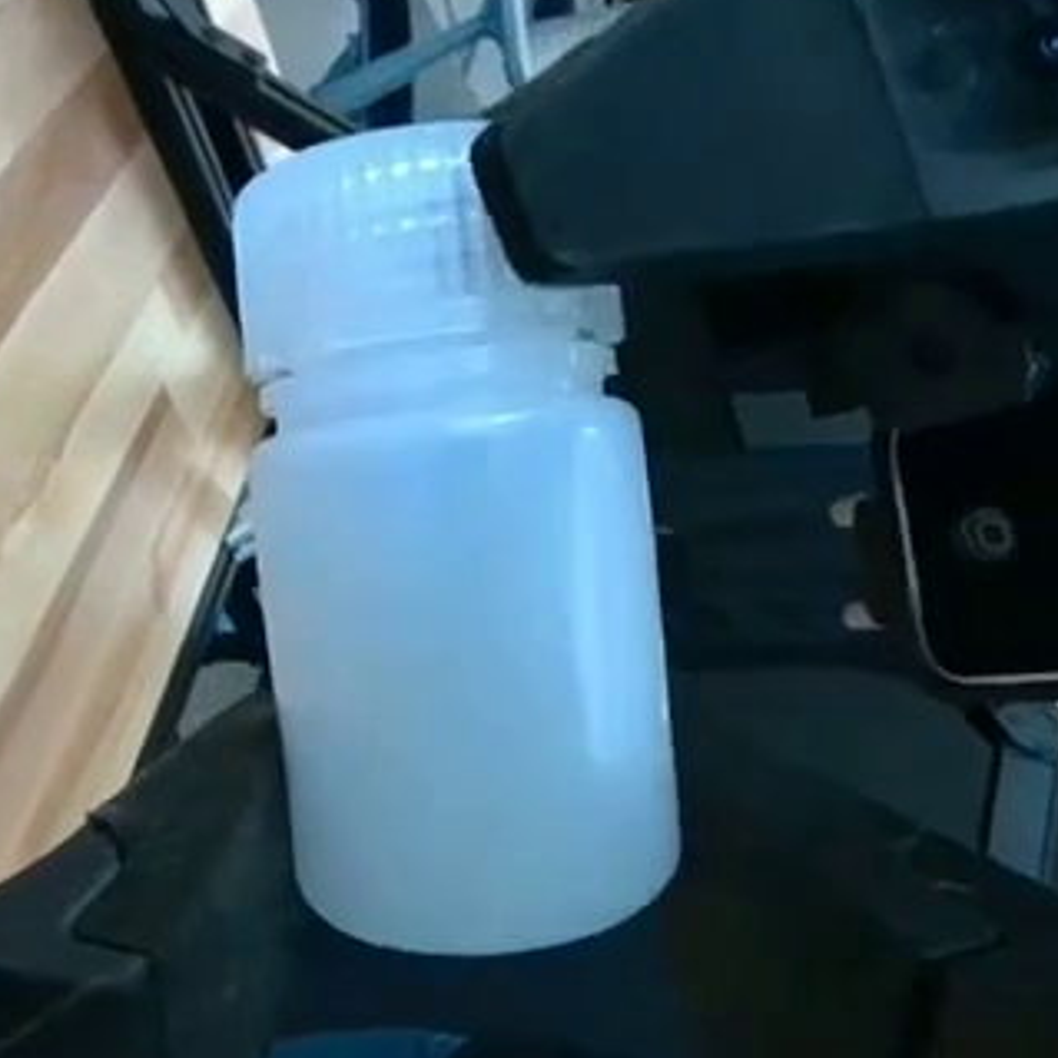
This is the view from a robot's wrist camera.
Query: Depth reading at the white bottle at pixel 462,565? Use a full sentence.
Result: By my estimate, the white bottle at pixel 462,565 is 83 millimeters from the camera.
